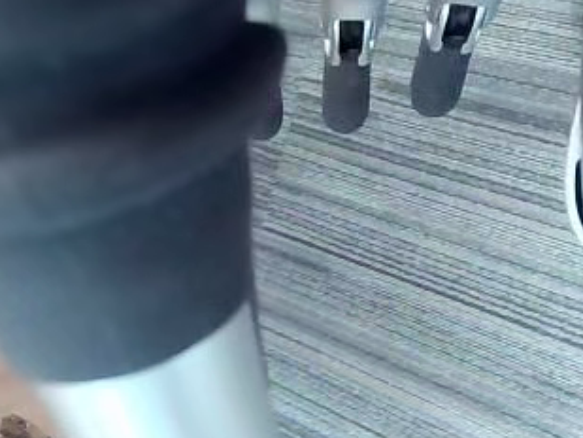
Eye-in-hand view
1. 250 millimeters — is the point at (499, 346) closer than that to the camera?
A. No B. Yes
A
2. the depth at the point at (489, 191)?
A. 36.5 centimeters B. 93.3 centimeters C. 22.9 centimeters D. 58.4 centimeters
D
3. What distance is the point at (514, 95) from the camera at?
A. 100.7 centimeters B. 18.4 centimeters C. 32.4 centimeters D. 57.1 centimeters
D
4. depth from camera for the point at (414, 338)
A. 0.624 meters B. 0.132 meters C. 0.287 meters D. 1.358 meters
A
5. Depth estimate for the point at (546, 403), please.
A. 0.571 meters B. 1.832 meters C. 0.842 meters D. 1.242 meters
A
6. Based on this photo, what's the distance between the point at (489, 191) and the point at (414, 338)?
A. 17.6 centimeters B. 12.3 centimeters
A
